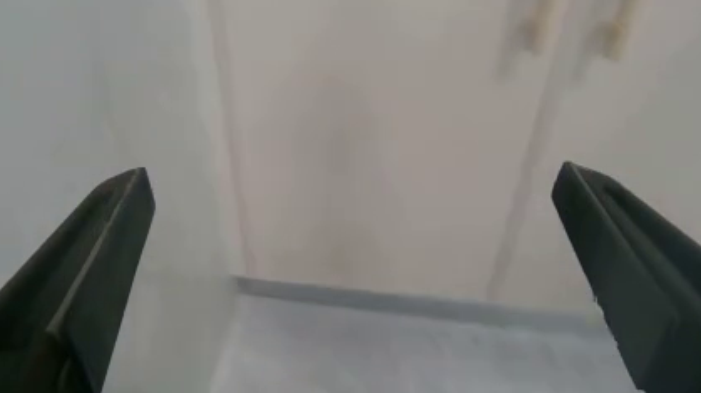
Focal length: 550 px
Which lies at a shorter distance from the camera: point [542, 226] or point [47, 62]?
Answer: Point [47, 62]
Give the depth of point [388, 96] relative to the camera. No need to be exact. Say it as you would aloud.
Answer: Sixty-six centimetres
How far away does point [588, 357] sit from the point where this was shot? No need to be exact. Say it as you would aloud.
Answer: Ninety-five centimetres
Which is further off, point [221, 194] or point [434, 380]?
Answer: Point [434, 380]
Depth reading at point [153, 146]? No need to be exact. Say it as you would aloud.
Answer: Fifty-four centimetres
